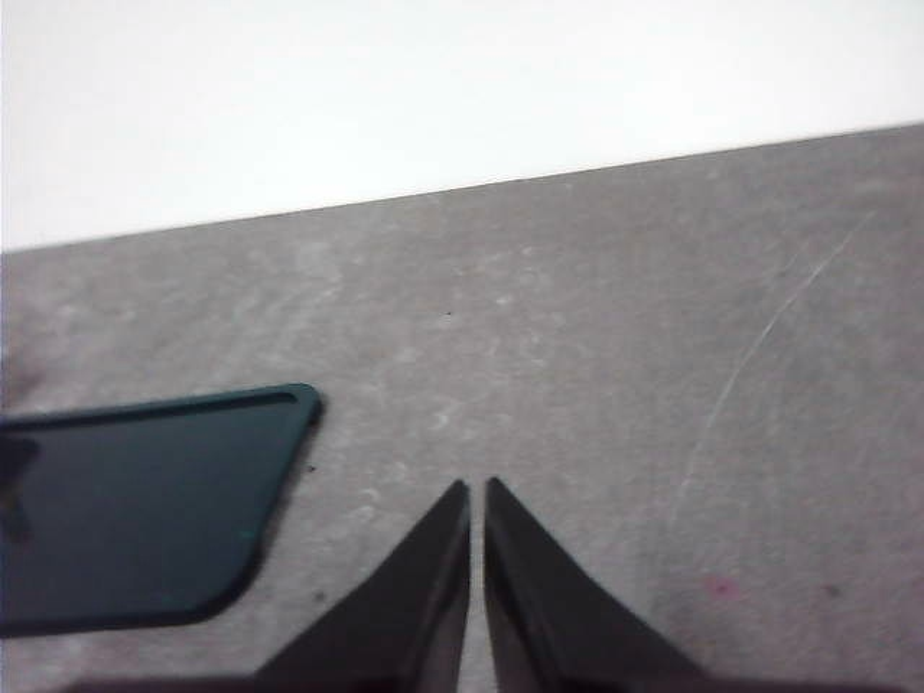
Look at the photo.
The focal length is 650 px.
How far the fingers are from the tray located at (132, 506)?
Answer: Approx. 28.4 centimetres
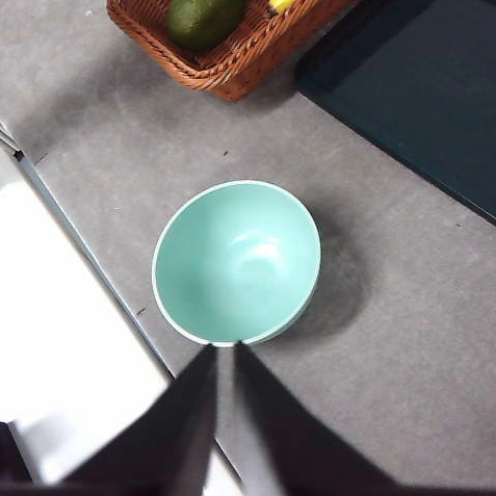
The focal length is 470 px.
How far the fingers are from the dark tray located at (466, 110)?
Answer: Approx. 32.7 centimetres
